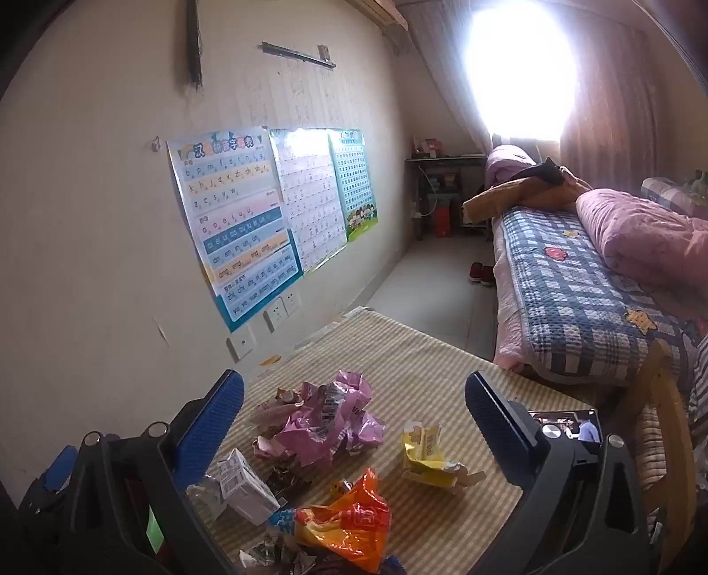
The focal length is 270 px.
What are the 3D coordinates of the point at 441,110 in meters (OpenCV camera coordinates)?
(0.808, -1.730, 1.982)

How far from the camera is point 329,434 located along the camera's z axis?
0.290m

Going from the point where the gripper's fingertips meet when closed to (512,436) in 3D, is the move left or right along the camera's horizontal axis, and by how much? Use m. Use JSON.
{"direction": "right", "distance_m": 0.046}

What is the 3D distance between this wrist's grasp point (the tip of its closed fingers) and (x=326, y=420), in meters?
0.217

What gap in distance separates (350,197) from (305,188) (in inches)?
14.34

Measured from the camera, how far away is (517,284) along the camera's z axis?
1.825 feet

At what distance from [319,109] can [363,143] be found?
1.464 ft

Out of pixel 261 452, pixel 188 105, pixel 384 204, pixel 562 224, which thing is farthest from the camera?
pixel 384 204

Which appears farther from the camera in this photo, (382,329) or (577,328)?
(382,329)

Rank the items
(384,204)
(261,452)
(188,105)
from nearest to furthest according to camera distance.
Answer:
(261,452)
(188,105)
(384,204)

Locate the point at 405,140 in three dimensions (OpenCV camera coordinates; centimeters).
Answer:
(45.3, -137.8, 207.0)

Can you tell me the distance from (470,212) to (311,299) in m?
0.937

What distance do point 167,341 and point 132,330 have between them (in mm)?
106

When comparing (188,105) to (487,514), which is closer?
(487,514)

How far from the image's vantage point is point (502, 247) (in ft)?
2.912

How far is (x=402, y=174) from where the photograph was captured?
2.007m

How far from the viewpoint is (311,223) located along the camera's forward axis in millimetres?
1073

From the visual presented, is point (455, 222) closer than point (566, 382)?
No

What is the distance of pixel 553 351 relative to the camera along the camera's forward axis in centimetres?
34.5

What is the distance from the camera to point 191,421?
6.8 cm

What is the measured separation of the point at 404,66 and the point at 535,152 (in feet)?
4.767

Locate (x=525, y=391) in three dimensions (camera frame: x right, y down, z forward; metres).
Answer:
(0.262, 0.143, 0.341)

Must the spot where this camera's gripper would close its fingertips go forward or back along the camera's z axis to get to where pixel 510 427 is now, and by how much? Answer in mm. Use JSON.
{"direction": "back", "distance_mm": 63}

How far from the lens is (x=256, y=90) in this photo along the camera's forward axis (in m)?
0.697

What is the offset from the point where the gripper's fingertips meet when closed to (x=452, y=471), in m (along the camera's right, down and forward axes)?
(0.102, 0.145, 0.101)

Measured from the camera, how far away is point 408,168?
6.996 feet

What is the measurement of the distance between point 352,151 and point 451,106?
1420mm
